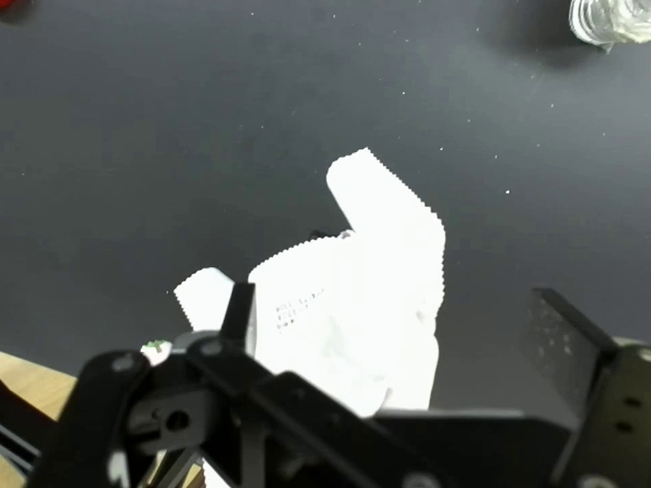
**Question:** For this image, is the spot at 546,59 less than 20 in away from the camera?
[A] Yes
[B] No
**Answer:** A

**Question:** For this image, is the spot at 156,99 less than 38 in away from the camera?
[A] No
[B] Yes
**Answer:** B

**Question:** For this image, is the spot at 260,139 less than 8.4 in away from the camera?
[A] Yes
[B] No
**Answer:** B

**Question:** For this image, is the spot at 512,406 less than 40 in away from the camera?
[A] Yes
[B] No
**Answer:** A

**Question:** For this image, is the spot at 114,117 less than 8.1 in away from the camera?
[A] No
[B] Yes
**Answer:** A

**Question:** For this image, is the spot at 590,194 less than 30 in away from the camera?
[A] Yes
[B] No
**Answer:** A

